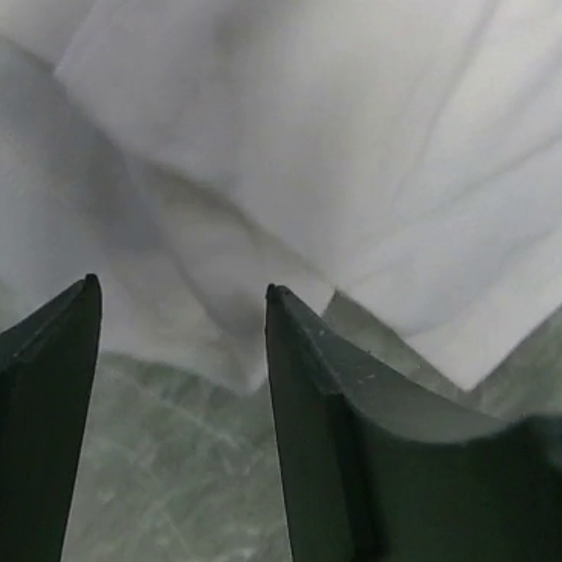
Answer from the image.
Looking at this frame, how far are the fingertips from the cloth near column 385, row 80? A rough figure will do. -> The fingertips are 8 centimeters from the cloth near column 385, row 80.
